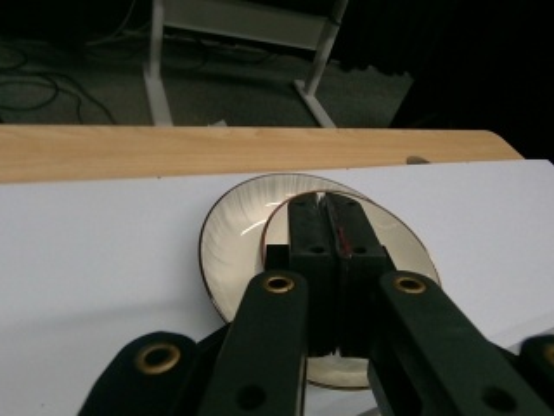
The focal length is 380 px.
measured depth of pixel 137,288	0.8 feet
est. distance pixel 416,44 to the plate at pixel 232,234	8.2 feet
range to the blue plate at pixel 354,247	not in view
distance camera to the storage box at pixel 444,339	not in this picture
